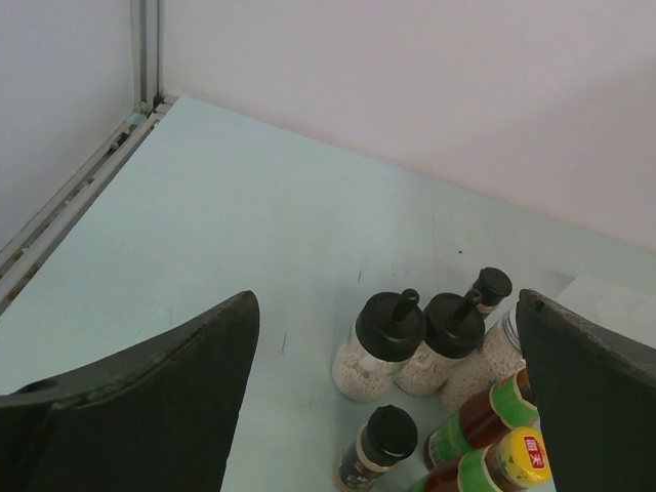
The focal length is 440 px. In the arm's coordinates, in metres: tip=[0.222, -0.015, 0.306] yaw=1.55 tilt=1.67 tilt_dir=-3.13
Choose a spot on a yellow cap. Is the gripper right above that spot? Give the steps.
Yellow cap: pixel (521, 446)
Going straight down, the gripper lands: below the image
Error right in the image ≈ 0.126 m
Error up in the image ≈ 0.009 m
Image right, in the arm's axes = (cos(yaw), sin(yaw)) = (cos(1.55), sin(1.55)) = (0.021, 1.000)
Image up, in the arm's axes = (-sin(yaw), cos(yaw)) = (-1.000, 0.021)
Move = error right × image right + error up × image up = 0.126 × (0.021, 1.000) + 0.009 × (-1.000, 0.021) = (-0.006, 0.126) m
Target = tip + move = (0.222, -0.015) + (-0.006, 0.126) = (0.216, 0.111) m
Distance to move = √((-0.006)² + 0.126²) = 0.126 m
Lined up (within 0.02 m)? 0.126 ≥ 0.02, so no
